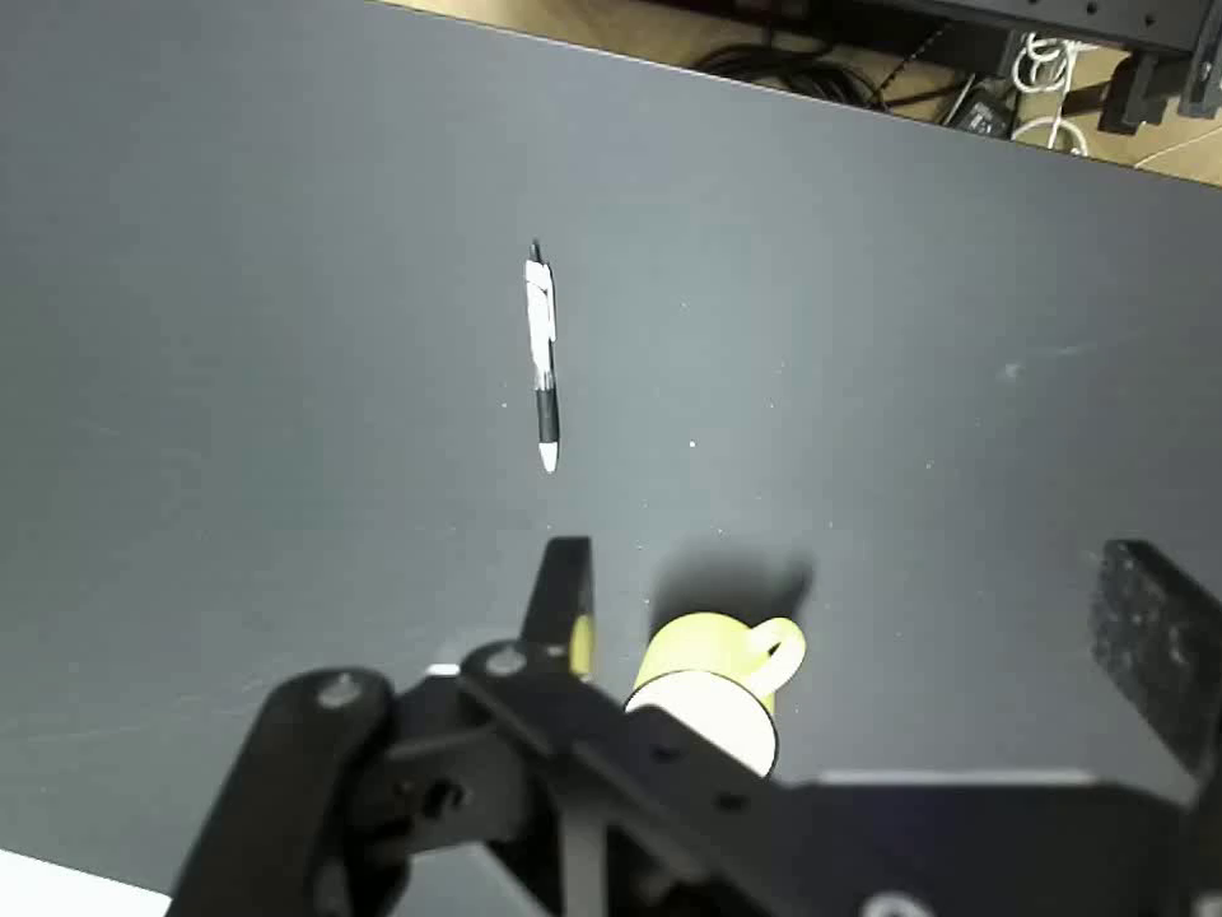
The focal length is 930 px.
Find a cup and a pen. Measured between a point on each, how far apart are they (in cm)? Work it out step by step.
Cup: at (717, 664), depth ~ 55.7 cm
Pen: at (536, 271), depth ~ 55.6 cm
Offset across the image ~ 25.7 cm
Depth offset = 55.7 - 55.6 = 0.1 cm
Total distance = sqrt(offset across the image**2 + depth offset**2) = sqrt(25.7**2 + 0.1**2) = 25.7 cm
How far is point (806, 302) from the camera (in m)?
0.544
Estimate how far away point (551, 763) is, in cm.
9.6
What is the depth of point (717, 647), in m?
0.574
